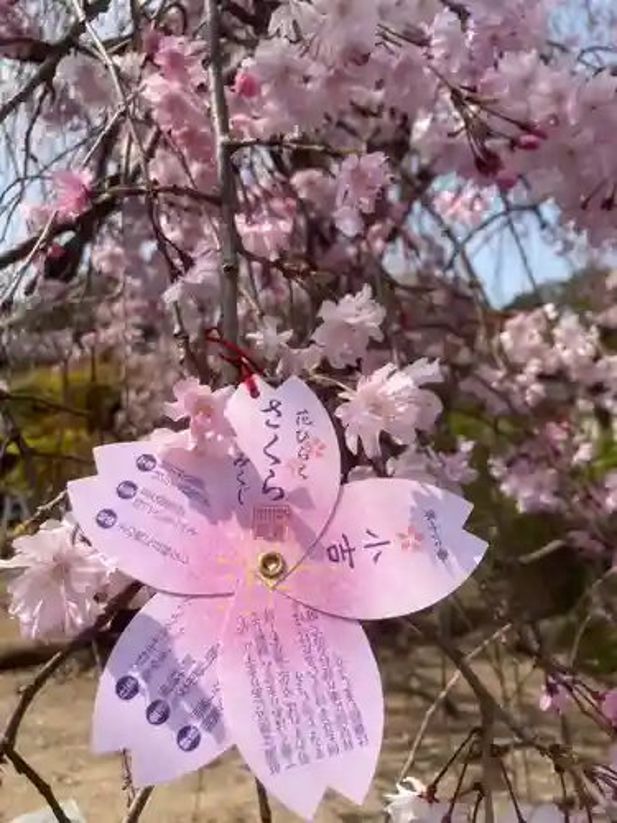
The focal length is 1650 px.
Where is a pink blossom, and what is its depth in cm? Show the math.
Location: (389, 405)
Opposite edges: (346, 432), (440, 376)
Span in pixels = sqrt((440 - 346)^2 + (432 - 376)^2) = 109 px
True span ≈ 3.5 cm
Distance from the camera = focal length * true span / span in pixels = 1650 * 3.5 / 109 = 53.0 cm
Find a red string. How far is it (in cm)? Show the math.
Location: (239, 362)
Opposite edges: (213, 330), (259, 395)
Span in pixels = sqrt((259 - 213)^2 + (395 - 330)^2) = 80 px
True span ≈ 2.4 cm
Distance from the camera = focal length * true span / span in pixels = 1650 * 2.4 / 80 = 49.5 cm
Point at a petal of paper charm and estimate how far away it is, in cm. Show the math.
Location: (300, 698)
Opposite edges: (257, 583), (356, 802)
Span in pixels = sqrt((356 - 257)^2 + (802 - 583)^2) = 240 px
True span ≈ 6.5 cm
Distance from the camera = focal length * true span / span in pixels = 1650 * 6.5 / 240 = 44.7 cm
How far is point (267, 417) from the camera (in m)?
0.47
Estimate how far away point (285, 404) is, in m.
0.47
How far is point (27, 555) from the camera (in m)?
0.50
